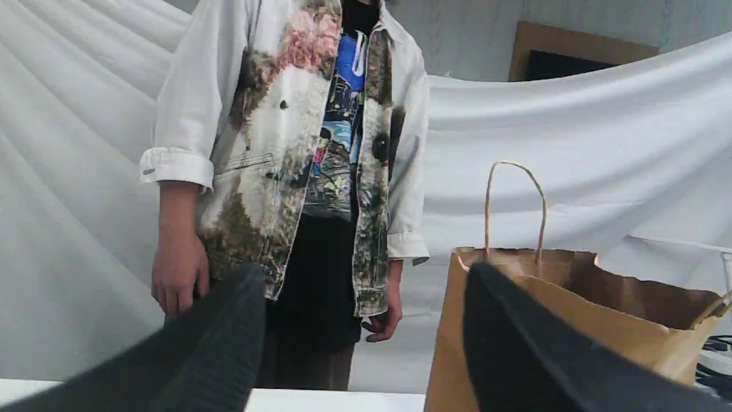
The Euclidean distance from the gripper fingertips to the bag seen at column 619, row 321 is 0.281 meters.
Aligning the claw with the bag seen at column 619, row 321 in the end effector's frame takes 0.168 meters right and 0.135 meters down.
